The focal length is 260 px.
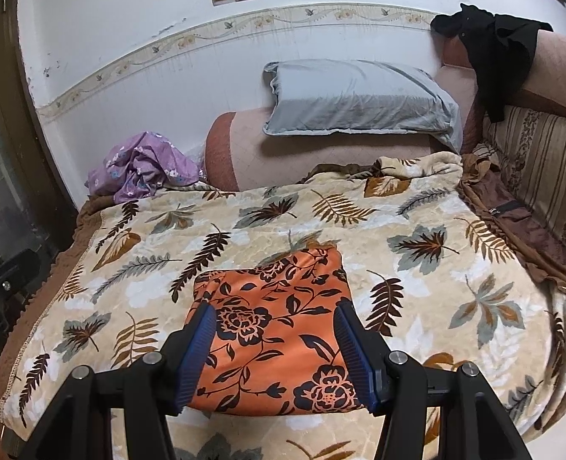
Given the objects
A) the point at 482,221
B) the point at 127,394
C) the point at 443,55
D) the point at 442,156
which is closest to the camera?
the point at 127,394

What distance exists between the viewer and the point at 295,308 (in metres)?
0.340

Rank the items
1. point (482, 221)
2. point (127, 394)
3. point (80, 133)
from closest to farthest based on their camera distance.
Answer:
1. point (127, 394)
2. point (482, 221)
3. point (80, 133)

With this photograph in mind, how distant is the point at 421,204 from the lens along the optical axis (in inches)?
22.31

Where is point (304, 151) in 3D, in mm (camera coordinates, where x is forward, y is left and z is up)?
(721, -62, 226)

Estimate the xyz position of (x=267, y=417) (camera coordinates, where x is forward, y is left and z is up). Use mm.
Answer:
(259, 16, -233)

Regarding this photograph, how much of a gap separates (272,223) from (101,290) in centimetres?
45.1

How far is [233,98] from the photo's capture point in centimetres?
89.8

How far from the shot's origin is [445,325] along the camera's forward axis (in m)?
0.324

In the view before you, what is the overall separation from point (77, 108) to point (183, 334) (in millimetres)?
1323

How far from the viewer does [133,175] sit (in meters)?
0.715

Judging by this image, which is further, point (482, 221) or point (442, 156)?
point (442, 156)

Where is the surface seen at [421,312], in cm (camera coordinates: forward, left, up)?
(35.7, -22.5, -13.0)

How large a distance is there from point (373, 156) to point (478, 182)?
0.331 metres

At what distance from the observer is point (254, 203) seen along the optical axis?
0.693m

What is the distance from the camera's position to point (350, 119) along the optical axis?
642 mm

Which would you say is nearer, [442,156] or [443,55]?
[442,156]

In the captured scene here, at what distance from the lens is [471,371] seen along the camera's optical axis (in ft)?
0.206

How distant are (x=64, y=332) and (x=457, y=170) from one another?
1123 millimetres

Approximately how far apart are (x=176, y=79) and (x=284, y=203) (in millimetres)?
694

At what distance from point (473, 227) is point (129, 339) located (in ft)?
2.466

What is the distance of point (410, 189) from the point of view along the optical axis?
0.630 meters

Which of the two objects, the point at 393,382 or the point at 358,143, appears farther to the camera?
the point at 358,143
